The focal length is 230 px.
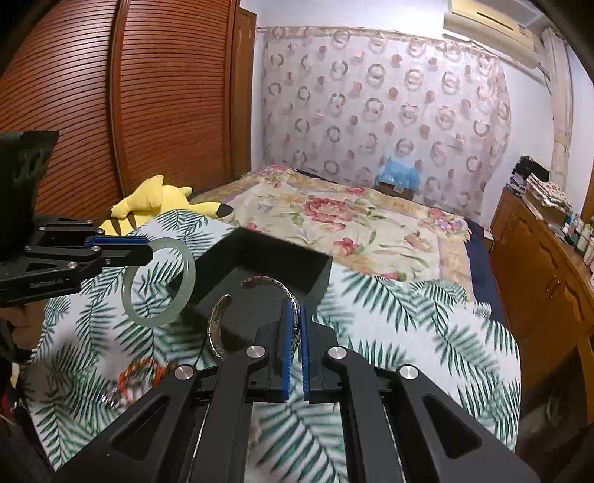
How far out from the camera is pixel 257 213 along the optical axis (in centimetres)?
103.6

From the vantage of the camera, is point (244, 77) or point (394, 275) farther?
point (244, 77)

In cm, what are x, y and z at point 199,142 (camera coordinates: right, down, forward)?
(-51.8, -58.4, 106.1)

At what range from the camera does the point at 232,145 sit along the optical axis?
50.73 inches

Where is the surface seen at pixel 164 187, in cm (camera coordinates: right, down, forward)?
(-45.1, -21.9, 67.4)

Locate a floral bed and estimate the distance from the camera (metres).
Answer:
[353,222], 1.017 metres

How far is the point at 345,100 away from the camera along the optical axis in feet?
5.335

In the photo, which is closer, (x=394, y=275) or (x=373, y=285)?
(x=373, y=285)

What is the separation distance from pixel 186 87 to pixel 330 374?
125.6 cm

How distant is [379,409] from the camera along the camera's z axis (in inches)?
2.05

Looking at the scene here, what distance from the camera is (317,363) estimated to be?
0.076 meters

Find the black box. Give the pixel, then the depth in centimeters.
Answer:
(274, 256), 27.6 centimeters

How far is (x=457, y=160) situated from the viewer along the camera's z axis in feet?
4.702

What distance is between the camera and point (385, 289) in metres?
0.280

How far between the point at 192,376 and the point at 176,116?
117.6 cm

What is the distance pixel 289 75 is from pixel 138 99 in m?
1.562

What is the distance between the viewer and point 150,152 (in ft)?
2.661

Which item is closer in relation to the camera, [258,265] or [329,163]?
[258,265]

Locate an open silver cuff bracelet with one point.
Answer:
(217, 323)

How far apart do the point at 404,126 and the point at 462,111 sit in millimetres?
545
